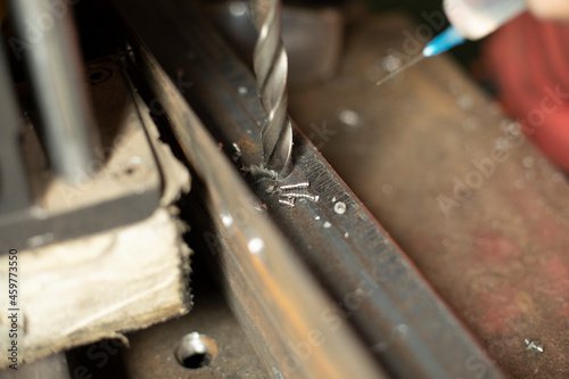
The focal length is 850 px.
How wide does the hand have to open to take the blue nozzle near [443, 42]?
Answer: 0.3 in.
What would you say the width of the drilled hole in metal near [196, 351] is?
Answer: 0.5 in.
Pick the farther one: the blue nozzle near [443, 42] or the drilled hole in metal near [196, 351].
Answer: The blue nozzle.
